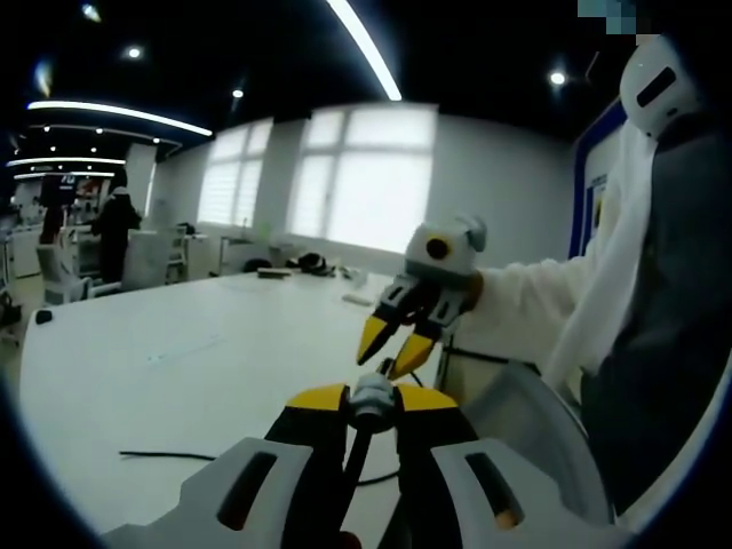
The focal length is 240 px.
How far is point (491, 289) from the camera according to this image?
0.313 metres

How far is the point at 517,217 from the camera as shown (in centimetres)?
208.6

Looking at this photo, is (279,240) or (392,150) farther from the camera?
(279,240)

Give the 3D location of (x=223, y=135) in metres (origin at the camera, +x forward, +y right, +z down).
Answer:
(3.180, -2.575, -2.459)

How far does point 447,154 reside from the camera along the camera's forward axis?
2242mm

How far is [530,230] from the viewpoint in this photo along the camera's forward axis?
6.736 feet

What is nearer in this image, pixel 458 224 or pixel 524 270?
pixel 458 224

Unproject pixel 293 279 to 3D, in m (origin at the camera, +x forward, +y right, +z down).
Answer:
(1.458, -0.474, 0.030)

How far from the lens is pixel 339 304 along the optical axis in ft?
3.692

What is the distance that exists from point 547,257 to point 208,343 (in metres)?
2.739

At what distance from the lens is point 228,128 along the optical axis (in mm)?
3135

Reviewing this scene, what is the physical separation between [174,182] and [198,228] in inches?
67.75

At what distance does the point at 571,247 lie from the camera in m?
1.762

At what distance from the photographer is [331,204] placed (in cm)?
272.2

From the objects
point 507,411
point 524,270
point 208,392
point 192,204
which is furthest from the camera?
point 192,204

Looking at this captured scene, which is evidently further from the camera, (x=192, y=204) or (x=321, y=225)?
(x=192, y=204)

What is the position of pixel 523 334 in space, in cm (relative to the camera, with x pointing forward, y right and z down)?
(30.3, 23.1, 9.0)

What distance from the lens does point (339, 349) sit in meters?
0.698

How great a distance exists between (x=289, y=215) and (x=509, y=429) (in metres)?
3.087

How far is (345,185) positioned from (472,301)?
2.588 m

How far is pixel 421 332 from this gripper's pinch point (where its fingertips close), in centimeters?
10.9

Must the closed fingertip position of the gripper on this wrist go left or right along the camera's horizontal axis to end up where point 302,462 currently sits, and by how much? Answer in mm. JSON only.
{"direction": "left", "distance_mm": 21}

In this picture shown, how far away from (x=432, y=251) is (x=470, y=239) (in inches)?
1.74

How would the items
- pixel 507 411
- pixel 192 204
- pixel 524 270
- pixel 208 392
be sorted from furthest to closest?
pixel 192 204 → pixel 208 392 → pixel 524 270 → pixel 507 411

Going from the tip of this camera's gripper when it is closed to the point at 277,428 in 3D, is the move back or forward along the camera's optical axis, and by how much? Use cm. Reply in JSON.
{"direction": "back", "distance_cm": 5.2}

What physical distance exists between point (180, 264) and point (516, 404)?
3.658m

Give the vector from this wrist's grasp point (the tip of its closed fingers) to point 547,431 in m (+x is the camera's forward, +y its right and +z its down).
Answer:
(0.049, 0.187, 0.110)
